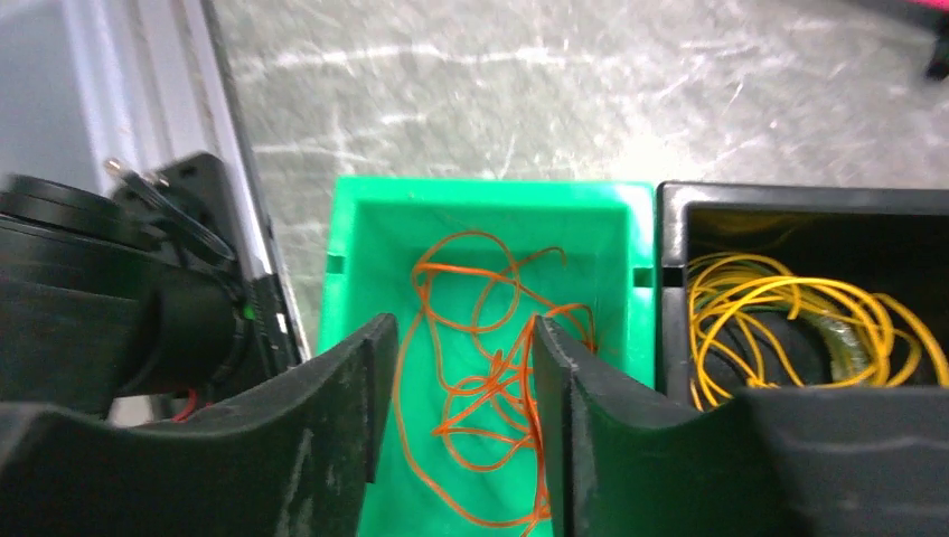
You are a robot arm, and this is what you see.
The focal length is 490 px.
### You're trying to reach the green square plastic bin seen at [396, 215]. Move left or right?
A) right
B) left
B)

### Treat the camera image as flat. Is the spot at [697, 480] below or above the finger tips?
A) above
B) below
B)

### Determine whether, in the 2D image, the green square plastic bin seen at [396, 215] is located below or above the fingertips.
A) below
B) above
B)

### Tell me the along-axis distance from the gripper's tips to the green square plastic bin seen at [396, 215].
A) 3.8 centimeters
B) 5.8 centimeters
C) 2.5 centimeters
B)

